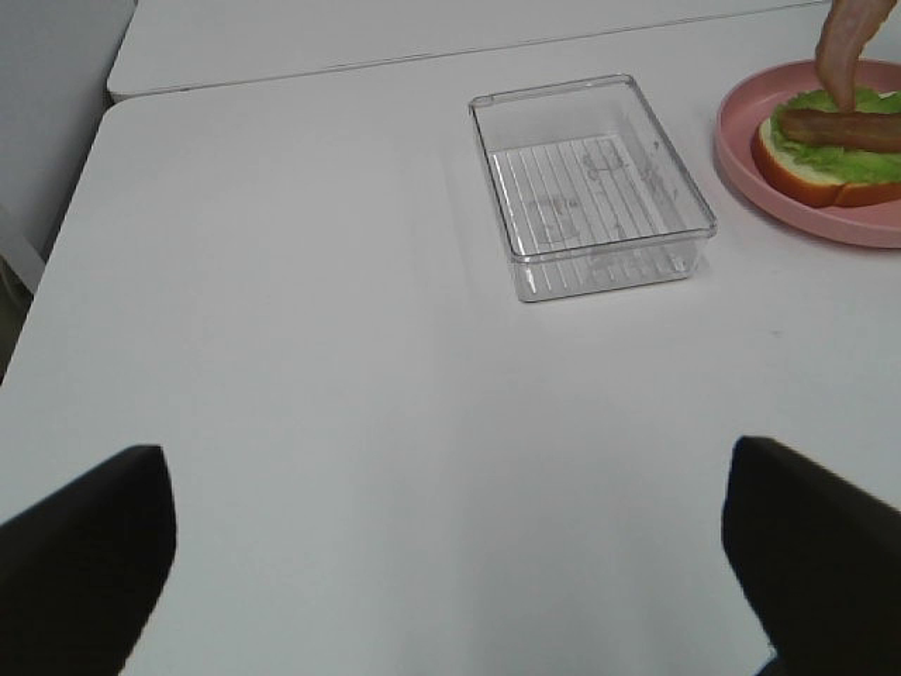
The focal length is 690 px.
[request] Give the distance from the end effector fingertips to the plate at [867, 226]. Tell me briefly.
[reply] Distance from the claw tips to the plate at [867, 226] is estimated at 17.7 in.
